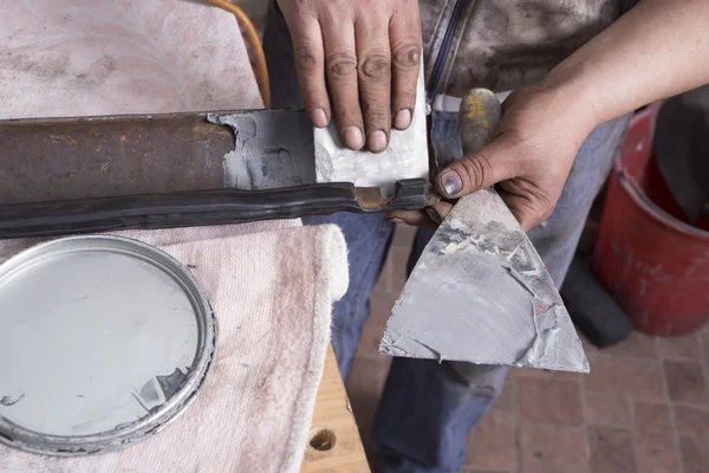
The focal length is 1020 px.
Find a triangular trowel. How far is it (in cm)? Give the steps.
Position in the image: (483, 283)
Edges: (464, 98), (493, 363)
Size in the image = sqrt((493 - 464)^2 + (363 - 98)^2) = 267 px
Actual size: about 21.0 cm
Depth = focal length * actual size / size in the image = 1020 * 21.0 / 267 = 80.2 cm
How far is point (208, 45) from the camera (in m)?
0.986
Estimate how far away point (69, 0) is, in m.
1.001
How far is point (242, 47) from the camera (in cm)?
98.1
